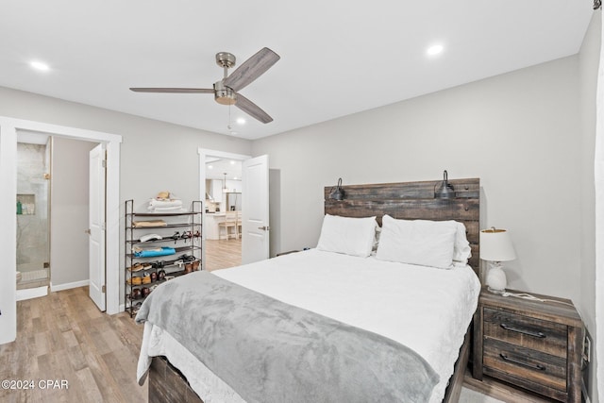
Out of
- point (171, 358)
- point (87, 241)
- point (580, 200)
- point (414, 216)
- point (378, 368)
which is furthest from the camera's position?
point (87, 241)

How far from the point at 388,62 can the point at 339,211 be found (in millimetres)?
1884

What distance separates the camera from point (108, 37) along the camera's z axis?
1926 mm

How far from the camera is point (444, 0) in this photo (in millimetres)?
1583

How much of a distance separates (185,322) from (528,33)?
3003 mm

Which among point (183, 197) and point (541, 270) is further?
point (183, 197)

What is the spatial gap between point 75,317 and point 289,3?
159 inches

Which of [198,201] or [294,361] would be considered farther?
[198,201]

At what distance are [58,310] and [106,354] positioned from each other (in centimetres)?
157

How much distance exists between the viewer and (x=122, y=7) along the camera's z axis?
5.37 ft

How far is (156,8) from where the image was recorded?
1.64m

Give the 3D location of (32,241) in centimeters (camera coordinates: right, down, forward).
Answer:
(-463, 68, 453)

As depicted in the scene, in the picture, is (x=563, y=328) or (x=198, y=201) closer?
(x=563, y=328)

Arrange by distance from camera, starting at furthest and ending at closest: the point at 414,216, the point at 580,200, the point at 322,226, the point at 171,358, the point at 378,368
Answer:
the point at 322,226 → the point at 414,216 → the point at 580,200 → the point at 171,358 → the point at 378,368

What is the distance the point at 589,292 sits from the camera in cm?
182

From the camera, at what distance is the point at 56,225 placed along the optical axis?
13.8 ft

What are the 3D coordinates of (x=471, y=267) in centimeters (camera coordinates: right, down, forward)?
(160, 62, 249)

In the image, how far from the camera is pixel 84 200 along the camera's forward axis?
4.47 m

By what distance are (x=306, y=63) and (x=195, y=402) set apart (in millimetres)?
2528

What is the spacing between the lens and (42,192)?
181 inches

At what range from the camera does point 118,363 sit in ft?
7.57

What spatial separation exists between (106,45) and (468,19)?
8.60 feet

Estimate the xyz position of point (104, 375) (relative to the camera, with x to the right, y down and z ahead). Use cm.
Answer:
(-162, 142, 216)
